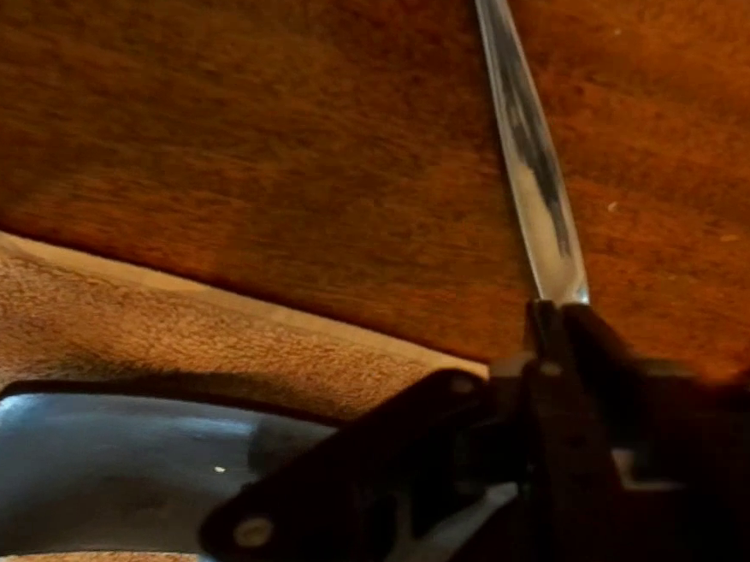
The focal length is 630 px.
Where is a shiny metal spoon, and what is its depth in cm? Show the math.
Location: (539, 192)
Endpoints: (500, 138), (546, 127)
Span in pixels = √((546 − 500)² + (138 − 127)²) = 47 px
True span ≈ 1.3 cm
Depth = focal length × true span / span in pixels = 630 × 1.3 / 47 = 17.4 cm
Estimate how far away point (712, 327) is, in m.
0.241
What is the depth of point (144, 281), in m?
0.200
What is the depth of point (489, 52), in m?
0.166
